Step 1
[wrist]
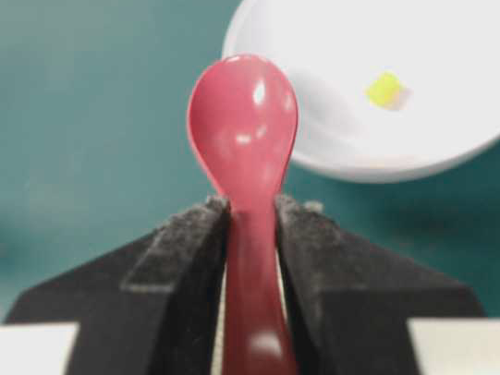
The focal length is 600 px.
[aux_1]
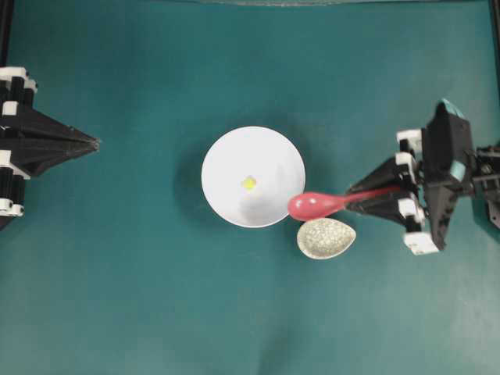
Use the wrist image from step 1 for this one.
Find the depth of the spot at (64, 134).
Approximately 390 mm

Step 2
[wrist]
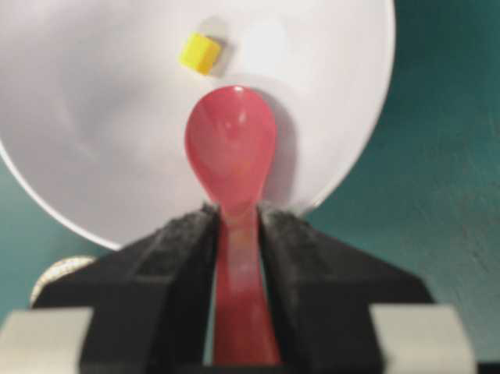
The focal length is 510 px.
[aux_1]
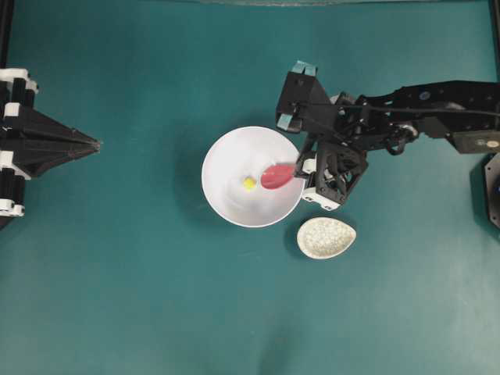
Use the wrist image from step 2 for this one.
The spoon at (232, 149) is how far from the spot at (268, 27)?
Approximately 57 mm

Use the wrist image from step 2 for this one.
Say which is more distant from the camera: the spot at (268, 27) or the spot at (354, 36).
The spot at (268, 27)

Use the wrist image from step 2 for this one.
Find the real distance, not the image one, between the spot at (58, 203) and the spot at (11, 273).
Approximately 120 mm

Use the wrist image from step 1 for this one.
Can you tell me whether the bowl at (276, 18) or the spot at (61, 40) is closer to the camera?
The bowl at (276, 18)

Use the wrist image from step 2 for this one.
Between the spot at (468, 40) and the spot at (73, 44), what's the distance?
Approximately 166 mm

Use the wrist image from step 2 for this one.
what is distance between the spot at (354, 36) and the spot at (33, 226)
Approximately 194 mm

